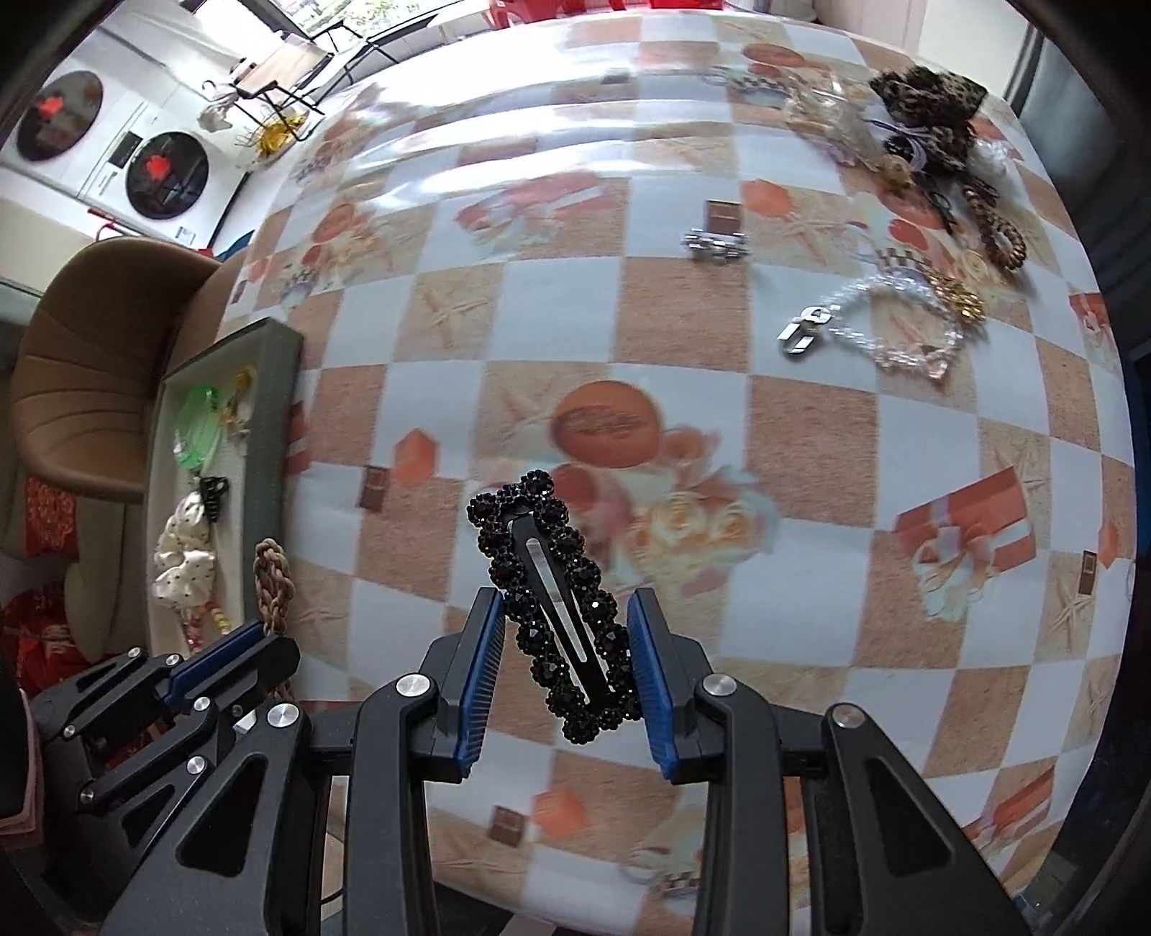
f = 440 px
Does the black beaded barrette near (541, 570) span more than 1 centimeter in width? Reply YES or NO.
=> YES
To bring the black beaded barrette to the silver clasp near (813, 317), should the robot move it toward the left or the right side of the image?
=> right
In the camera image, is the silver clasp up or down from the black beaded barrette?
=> up
